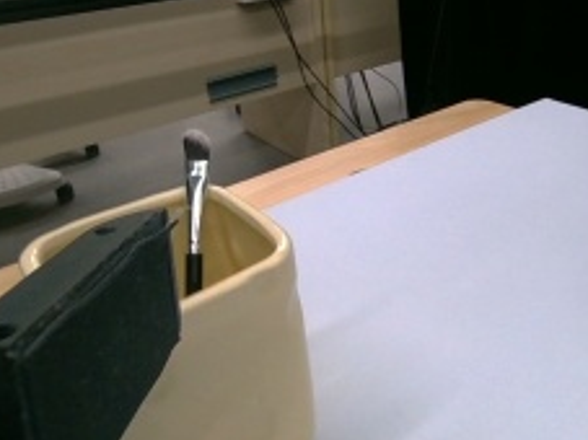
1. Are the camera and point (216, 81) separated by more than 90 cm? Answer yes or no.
yes
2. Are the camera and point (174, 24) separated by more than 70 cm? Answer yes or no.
yes
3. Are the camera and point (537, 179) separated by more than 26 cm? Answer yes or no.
yes
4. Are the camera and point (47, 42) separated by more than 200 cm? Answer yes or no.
no
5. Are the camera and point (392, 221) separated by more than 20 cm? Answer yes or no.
yes
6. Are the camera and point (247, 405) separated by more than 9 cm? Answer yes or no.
yes
